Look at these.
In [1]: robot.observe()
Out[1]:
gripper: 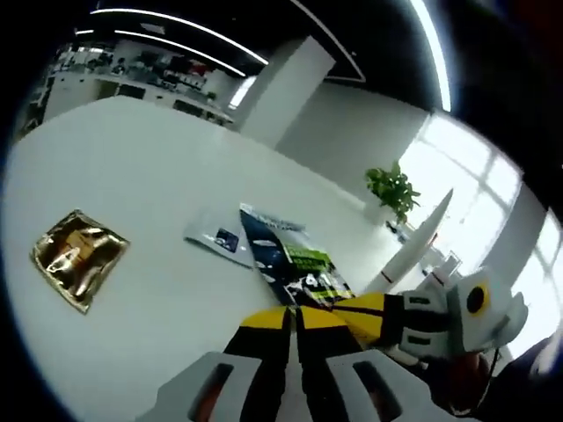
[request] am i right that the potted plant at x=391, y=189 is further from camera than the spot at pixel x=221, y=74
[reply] No.
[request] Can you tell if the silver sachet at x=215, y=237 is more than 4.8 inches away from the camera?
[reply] Yes.
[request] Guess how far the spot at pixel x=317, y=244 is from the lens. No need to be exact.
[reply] 10 inches.
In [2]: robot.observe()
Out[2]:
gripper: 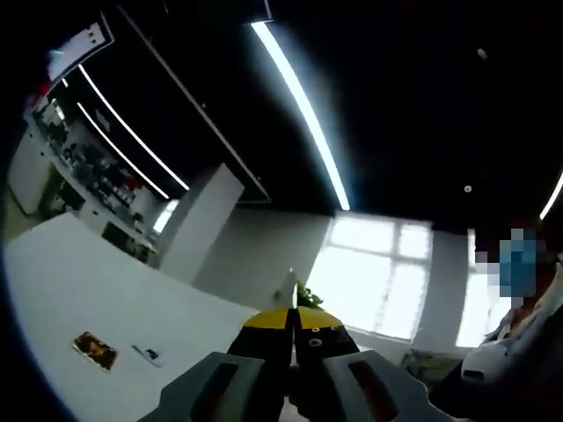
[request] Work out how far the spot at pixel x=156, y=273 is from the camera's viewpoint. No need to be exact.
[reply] 32 inches.
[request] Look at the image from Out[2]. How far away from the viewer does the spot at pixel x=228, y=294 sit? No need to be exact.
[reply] 122 inches.
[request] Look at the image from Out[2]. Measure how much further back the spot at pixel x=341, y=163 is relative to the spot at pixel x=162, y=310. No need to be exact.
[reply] 82 inches.
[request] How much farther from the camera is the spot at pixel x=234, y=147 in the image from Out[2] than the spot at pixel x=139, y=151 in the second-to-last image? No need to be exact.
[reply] 99 inches.
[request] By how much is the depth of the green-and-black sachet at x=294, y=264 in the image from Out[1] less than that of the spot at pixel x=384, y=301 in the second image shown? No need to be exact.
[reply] 77 inches.
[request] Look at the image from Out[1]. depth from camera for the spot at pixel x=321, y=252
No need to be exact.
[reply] 9 inches.
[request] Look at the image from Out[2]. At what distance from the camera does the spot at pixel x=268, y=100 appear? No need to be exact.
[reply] 78 inches.
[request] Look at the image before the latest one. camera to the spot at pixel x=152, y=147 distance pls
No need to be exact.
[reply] 9 inches.
